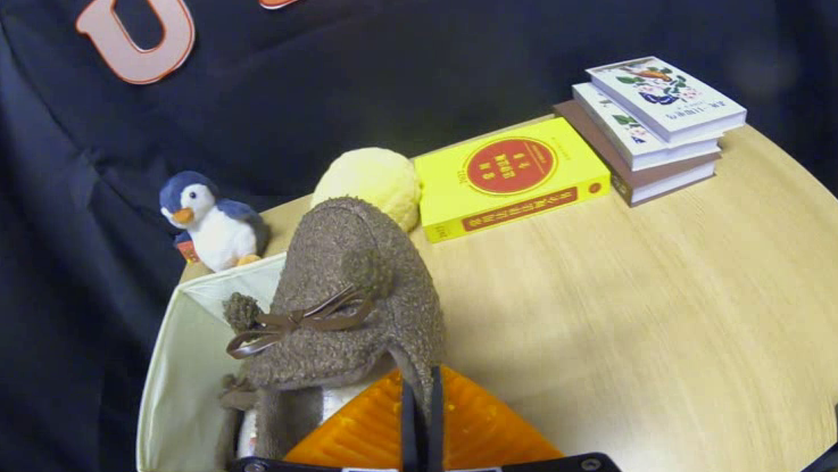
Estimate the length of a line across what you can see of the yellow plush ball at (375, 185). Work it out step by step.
Real span ≈ 14.2 cm
Edge pixels: (323, 174), (420, 195)
Span in pixels = √((420 - 323)² + (195 - 174)²) = 99 px
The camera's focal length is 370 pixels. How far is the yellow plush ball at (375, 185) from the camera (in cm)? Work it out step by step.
Distance = focal length × real span / span in pixels = 370 × 14.2 / 99 = 53.1 cm
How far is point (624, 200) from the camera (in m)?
0.474
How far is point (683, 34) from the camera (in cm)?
57.6
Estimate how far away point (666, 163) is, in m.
0.435
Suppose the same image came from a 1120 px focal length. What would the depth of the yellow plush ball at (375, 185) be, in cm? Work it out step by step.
Distance = focal length × real span / span in pixels = 1120 × 14.2 / 99 = 160.6 cm
